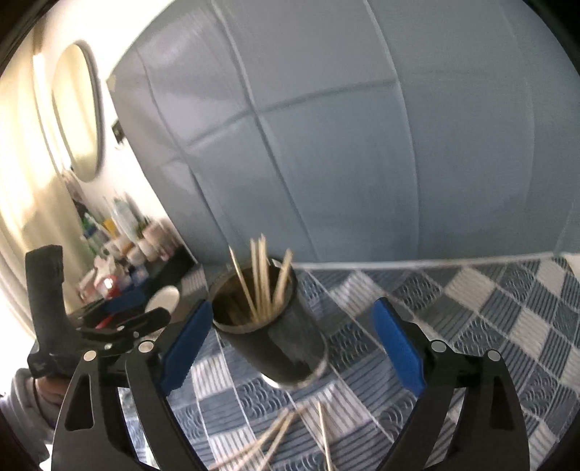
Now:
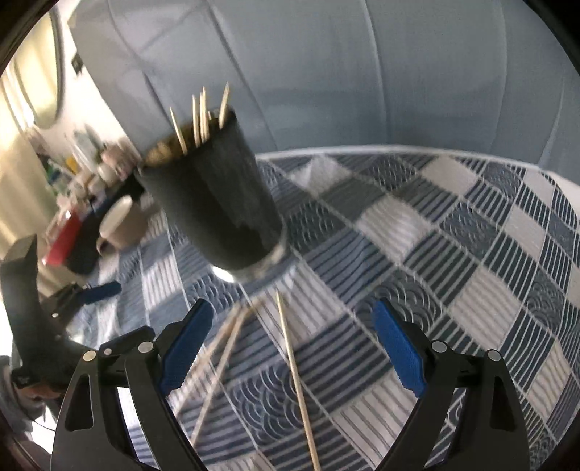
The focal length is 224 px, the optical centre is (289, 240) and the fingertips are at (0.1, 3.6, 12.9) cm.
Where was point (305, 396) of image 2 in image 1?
out of view
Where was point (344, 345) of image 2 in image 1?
[367, 441]
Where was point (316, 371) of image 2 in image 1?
[344, 458]
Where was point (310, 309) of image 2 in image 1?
[344, 415]
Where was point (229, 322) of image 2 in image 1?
[279, 420]
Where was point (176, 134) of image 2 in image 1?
[235, 270]
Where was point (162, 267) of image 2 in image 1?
[212, 363]
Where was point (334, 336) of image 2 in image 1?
[360, 435]
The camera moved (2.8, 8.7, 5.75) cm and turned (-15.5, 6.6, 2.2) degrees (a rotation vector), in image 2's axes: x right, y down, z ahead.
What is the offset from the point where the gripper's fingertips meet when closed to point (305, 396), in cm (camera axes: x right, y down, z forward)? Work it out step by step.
Match in image 1: out of view, so can't triangulate
Depth by eye ≈ 16.1 cm
Right of the camera ≈ 1.4 cm
Down from the camera ≈ 13.8 cm
Offset = (right, down, depth) - fingertips = (1.4, 13.8, 16.1) - (0.1, 3.6, 12.9) = (1.3, 10.2, 3.2) cm
Between the fingers? no
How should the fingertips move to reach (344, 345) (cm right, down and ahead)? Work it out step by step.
Match in image 1: (367, 441)
Lens distortion: too large to triangulate
Depth by eye ≈ 18.2 cm
Right of the camera ≈ 5.0 cm
Down from the camera ≈ 9.5 cm
Offset = (right, down, depth) - fingertips = (5.0, 9.5, 18.2) - (0.1, 3.6, 12.9) = (4.9, 5.9, 5.3) cm
Between the fingers? no
